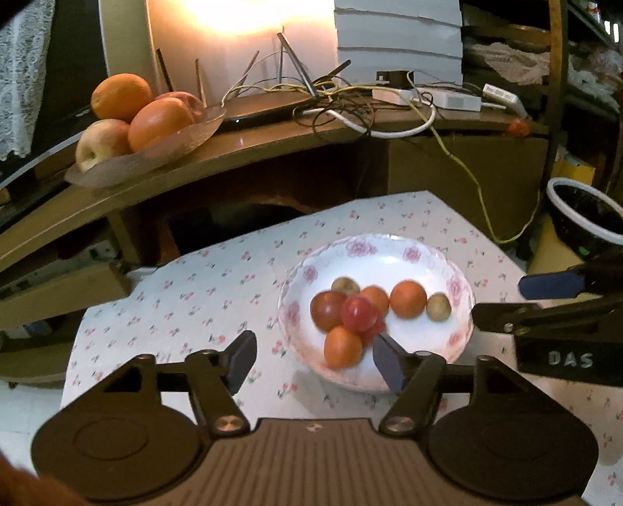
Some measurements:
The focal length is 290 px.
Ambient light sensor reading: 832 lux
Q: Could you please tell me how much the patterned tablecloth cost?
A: I can't tell from the photo.
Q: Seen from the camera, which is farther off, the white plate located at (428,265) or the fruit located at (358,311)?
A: white plate
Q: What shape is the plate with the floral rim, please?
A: Round.
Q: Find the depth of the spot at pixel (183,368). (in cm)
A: 9
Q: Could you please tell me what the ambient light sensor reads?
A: The ambient light sensor reads 832 lux.
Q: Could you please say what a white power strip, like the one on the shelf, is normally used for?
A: Powering several electrical devices.
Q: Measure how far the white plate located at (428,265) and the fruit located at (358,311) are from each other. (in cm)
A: 12
